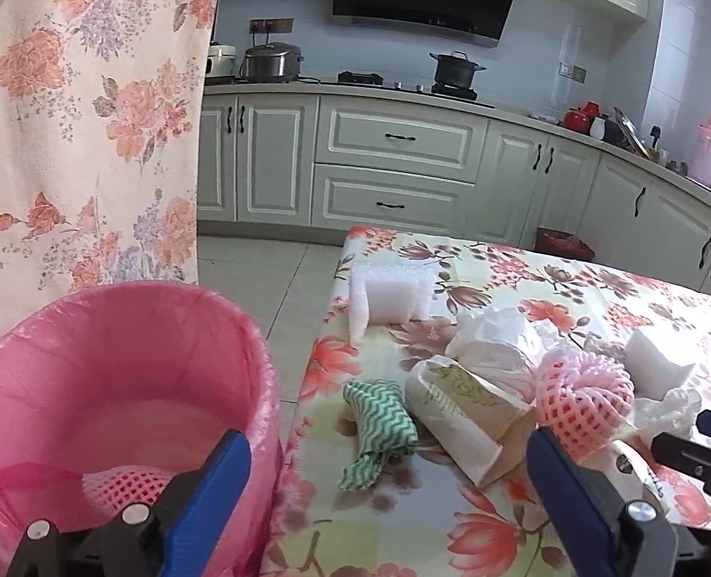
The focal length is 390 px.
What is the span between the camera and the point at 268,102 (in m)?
1.573

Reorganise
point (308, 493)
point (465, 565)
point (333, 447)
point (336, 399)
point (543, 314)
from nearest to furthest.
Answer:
point (465, 565) < point (308, 493) < point (333, 447) < point (336, 399) < point (543, 314)

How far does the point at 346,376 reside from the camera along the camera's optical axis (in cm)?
31.7

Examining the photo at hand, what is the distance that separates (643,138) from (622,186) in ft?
1.510

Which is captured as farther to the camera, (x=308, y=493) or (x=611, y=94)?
(x=611, y=94)

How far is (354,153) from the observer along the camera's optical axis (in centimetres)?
166.6

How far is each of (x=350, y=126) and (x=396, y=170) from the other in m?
0.285

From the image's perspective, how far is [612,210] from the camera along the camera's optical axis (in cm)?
141.3

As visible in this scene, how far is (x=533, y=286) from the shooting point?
0.481m

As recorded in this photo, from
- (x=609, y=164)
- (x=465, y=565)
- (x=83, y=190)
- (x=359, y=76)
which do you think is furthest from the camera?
(x=359, y=76)

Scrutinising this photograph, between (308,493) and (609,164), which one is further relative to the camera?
(609,164)

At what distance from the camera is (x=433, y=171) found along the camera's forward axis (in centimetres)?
167.4

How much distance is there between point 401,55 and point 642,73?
131.1 cm

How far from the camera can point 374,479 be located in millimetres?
223

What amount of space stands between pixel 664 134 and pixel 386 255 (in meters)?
1.959

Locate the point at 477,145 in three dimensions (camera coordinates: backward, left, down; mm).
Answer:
(-1589, -525, -649)

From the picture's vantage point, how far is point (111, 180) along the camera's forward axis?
0.403 metres

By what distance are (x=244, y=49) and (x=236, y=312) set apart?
2.263m

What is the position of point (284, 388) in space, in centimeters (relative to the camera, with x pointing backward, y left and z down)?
(-110.2, 21.1, 28.8)

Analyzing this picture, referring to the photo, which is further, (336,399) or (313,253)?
(313,253)

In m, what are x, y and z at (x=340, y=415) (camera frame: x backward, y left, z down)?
(-0.281, 0.012, 0.095)

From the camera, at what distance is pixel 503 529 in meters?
0.201

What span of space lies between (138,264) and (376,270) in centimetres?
35.6
